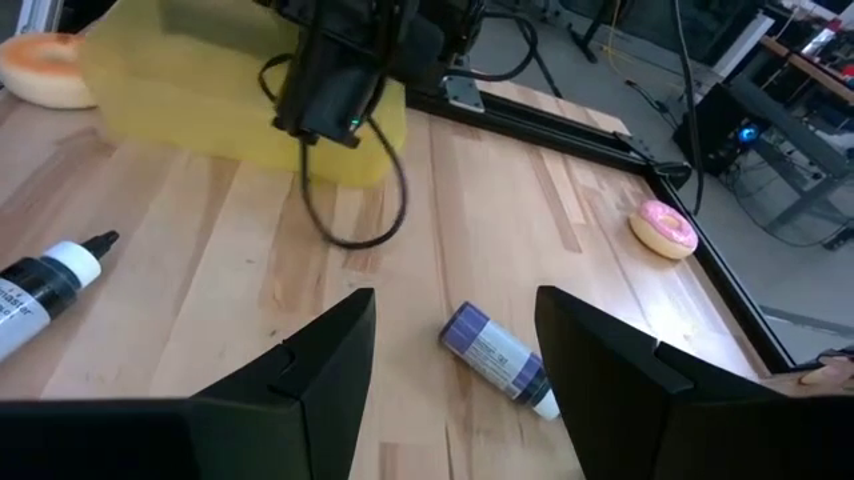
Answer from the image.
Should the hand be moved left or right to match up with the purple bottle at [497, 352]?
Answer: I'm going with right.
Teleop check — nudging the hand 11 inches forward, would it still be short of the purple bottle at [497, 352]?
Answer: no
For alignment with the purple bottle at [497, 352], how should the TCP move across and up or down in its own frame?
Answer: Move the gripper 1.5 inches right and 4.9 inches down.
